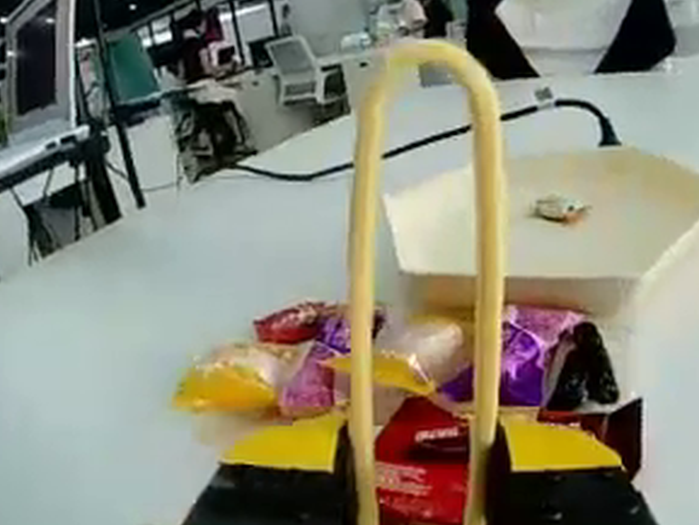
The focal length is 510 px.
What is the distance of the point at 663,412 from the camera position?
157mm

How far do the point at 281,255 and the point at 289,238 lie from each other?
0.105ft

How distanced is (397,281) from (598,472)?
0.229 metres

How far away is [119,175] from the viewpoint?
192.4 centimetres

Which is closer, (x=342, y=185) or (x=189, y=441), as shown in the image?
(x=189, y=441)

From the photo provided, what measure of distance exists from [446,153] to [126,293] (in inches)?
14.04

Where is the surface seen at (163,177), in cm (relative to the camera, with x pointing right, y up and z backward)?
(-76.2, 32.0, -195.4)

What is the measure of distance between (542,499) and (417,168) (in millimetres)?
465

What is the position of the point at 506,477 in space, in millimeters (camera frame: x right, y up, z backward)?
(27, -40, -84)

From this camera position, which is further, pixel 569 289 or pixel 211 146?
pixel 211 146

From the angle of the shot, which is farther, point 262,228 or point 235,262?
point 262,228

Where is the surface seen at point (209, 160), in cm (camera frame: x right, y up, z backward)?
(-133.2, 91.5, -459.9)

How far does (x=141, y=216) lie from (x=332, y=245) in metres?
0.328

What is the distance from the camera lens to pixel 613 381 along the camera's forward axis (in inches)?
6.76

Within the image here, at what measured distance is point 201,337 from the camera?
0.979 ft

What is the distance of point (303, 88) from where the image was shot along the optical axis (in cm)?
367.2

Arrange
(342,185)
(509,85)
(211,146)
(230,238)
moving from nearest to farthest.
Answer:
(230,238) → (342,185) → (509,85) → (211,146)

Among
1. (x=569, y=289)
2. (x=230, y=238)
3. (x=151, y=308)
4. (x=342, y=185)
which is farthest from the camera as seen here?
(x=342, y=185)

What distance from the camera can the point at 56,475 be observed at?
0.200 m

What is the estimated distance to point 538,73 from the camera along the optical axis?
0.984 meters

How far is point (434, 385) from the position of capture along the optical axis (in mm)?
183

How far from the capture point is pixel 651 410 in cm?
16.0

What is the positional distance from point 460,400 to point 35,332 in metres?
0.338
